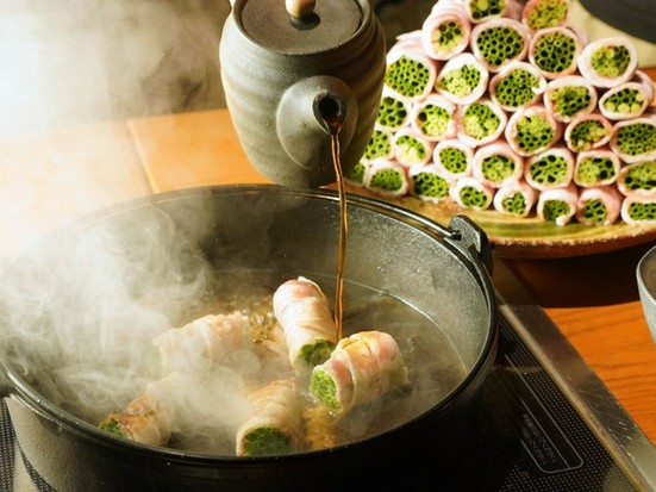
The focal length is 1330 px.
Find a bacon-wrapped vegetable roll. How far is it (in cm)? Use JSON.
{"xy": [358, 372], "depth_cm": 69.2}
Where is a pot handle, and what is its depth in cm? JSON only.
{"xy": [472, 240], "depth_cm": 74.3}
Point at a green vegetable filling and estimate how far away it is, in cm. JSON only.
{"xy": [499, 44], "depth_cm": 90.5}
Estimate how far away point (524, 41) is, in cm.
90.4
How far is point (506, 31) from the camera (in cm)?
90.2
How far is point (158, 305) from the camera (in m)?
0.78
